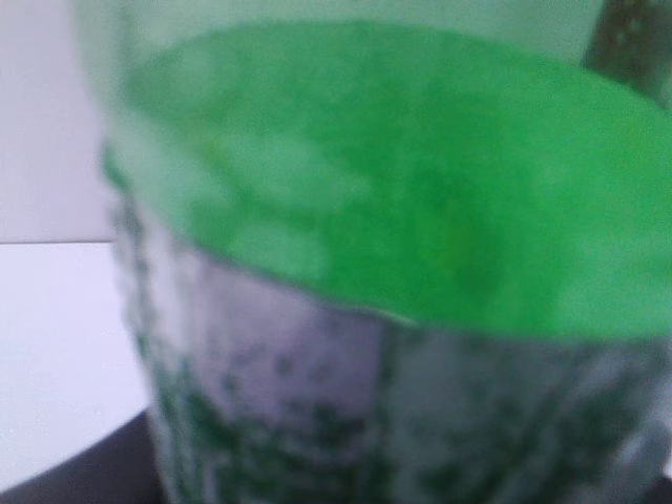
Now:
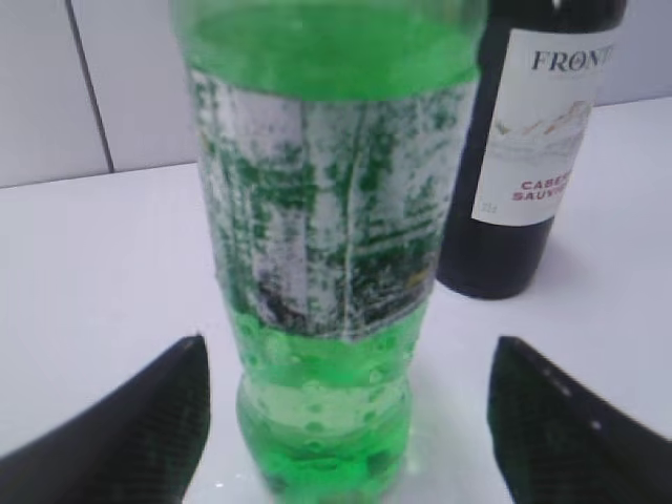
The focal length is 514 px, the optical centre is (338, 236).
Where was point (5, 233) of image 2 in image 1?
[8, 295]
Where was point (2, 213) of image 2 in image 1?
[10, 271]
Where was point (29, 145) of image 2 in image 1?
[52, 206]
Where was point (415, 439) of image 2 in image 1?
out of view
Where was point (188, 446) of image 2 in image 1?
on the gripper
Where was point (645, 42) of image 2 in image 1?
out of view
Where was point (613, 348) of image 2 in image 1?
out of view
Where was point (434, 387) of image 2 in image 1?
out of view
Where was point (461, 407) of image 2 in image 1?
out of view
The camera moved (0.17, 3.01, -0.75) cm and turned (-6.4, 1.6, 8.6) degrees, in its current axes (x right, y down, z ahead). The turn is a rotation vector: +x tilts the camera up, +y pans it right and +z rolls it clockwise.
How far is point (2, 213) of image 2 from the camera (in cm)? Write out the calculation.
Match in image 1: (10, 271)
Lens distortion: small
With the camera's turn undone = (10, 271) rotated by (6.4, -1.6, -8.6) degrees = (-3, 264)
Disparity in y = 264 - 213 = 51 px
Pixels from centre = 264 - 236 = 28 px
Depth = (focal length * move down - pixels from centre * move ahead) / disparity = (514 * 3.01 - 28 * (-0.75)) / 51 = (1547.14 - (-21)) / 51 = 1568.14 / 51 = 30.7 cm
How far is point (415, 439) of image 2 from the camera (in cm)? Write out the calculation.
Match in image 1: out of view, so can't triangulate
Estimated depth ~ 20.5 cm
